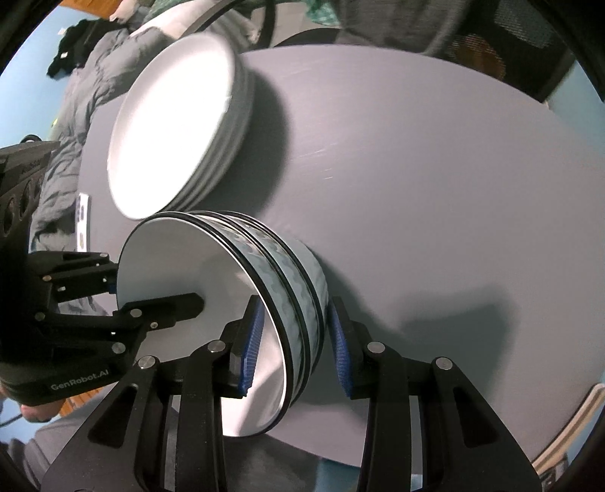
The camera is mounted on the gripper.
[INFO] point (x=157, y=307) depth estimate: 4.2 inches
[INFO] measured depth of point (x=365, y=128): 5.3 inches
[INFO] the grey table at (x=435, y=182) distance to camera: 4.8 inches
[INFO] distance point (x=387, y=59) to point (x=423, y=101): 1.7 inches
